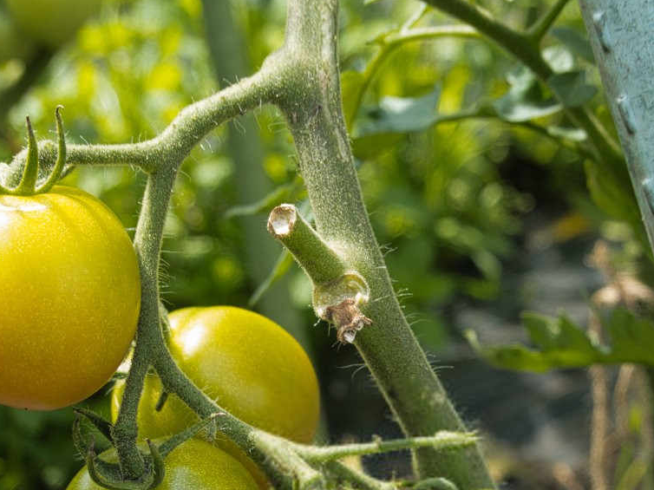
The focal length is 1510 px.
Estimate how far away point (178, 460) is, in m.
0.280
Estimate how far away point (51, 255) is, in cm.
25.9
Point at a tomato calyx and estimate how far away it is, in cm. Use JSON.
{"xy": [134, 455], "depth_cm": 27.3}
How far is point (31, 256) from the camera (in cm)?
25.9
